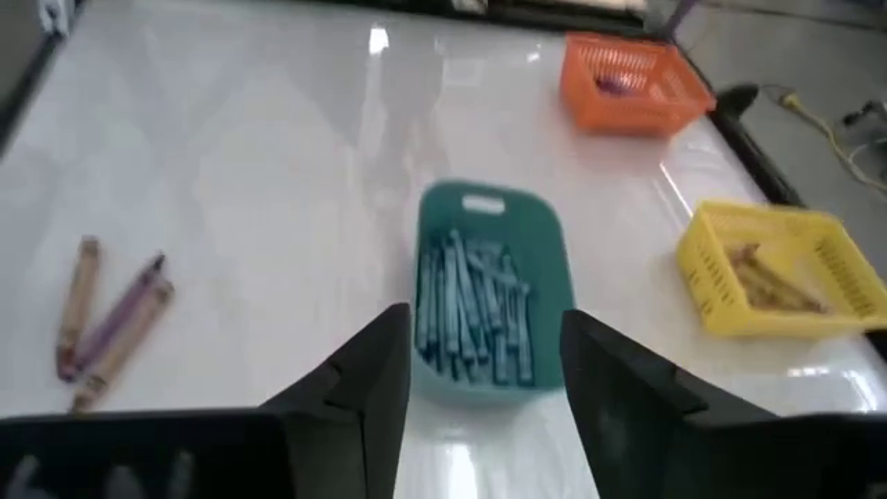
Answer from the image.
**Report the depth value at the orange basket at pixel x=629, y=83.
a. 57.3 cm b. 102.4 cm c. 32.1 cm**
a

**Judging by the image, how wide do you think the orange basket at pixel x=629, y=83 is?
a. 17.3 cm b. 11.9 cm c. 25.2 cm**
a

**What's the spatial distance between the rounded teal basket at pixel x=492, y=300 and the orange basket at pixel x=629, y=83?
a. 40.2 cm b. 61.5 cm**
a

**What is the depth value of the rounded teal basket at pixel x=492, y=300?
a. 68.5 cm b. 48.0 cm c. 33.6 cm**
c

